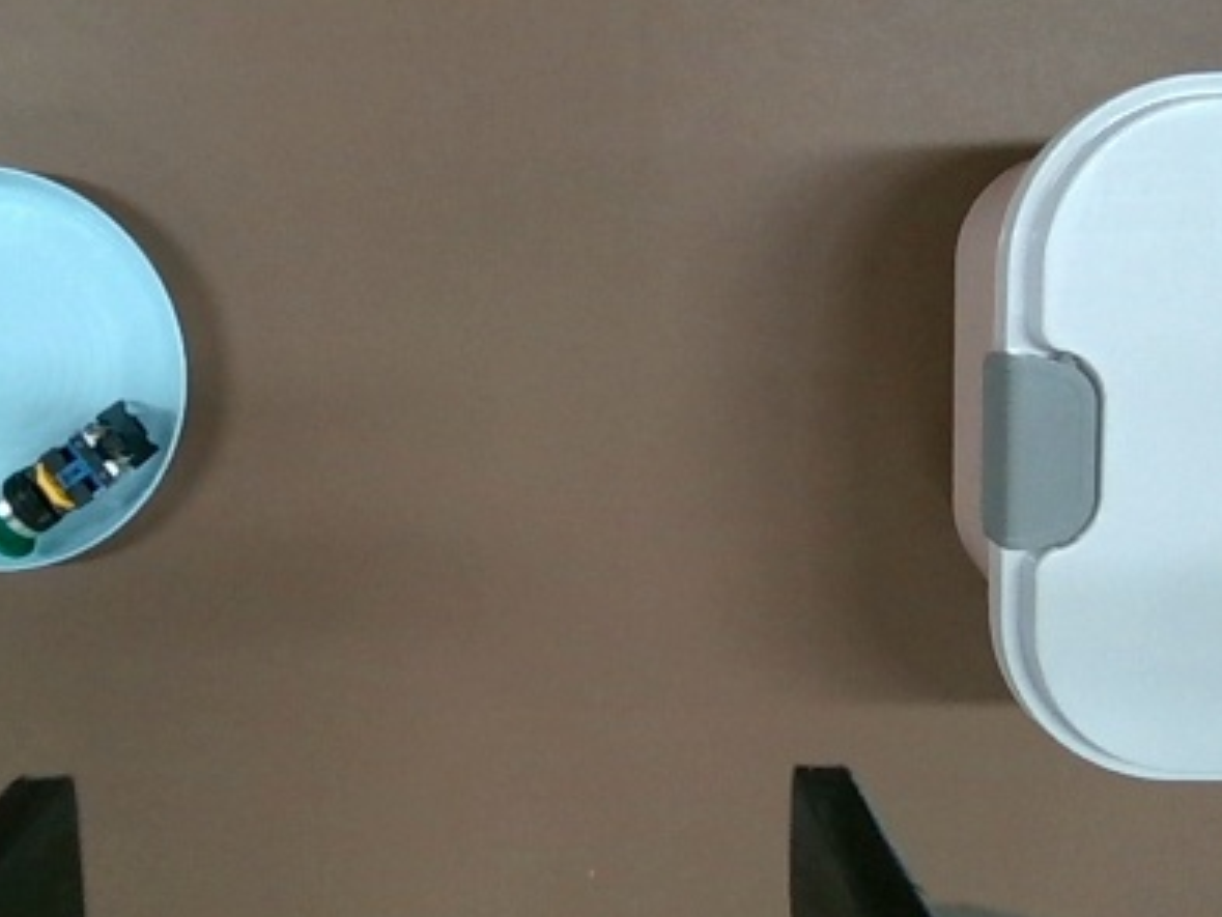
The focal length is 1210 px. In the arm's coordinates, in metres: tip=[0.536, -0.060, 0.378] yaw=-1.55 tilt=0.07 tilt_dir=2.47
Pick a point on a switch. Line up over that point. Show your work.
Switch: pixel (69, 480)
Going straight down, the gripper lands at: (535, 353)
Gap right in the image ≈ -0.203 m
Gap up in the image ≈ -0.047 m
Image right, in the arm's axes = (cos(yaw), sin(yaw)) = (cos(-1.55), sin(-1.55)) = (0.021, -1.000)
Image up, in the arm's axes = (-sin(yaw), cos(yaw)) = (1.000, 0.021)
Move = gap right * image right + gap up * image up = -0.203 * (0.021, -1.000) + (-0.047) * (1.000, 0.021) = (-0.051, 0.202) m
New position = tip + move = (0.536, -0.060) + (-0.051, 0.202) = (0.485, 0.142) m
Distance to move = sqrt((-0.051)^2 + 0.202^2) = 0.208 m
Lined up to begin with (within 0.02 m)? 0.208 >= 0.02, so no
